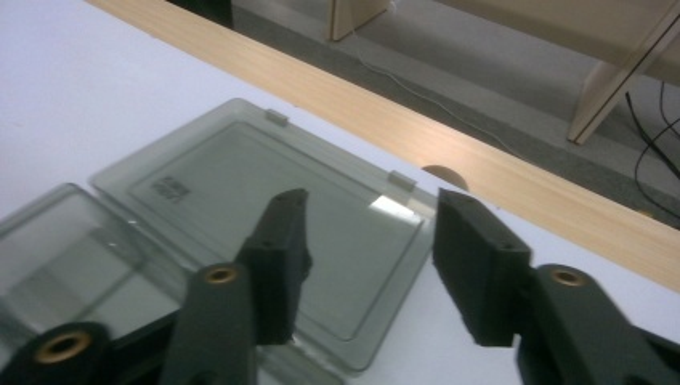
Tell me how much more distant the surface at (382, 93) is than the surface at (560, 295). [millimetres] 1436 millimeters
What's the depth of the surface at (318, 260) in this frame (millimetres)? 233 millimeters
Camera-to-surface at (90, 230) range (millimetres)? 226 millimeters
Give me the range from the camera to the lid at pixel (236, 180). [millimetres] 269 millimeters
